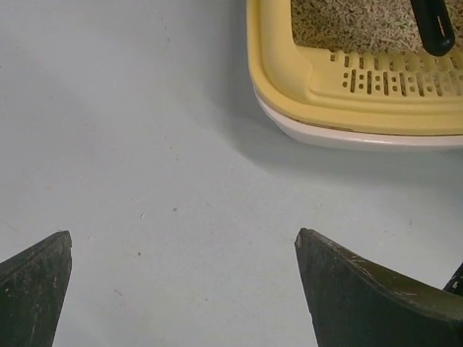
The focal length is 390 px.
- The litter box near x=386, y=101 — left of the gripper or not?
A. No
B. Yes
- A.
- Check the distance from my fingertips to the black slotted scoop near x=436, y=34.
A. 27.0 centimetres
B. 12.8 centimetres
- A.
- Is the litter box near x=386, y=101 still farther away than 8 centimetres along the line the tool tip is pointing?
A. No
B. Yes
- B.
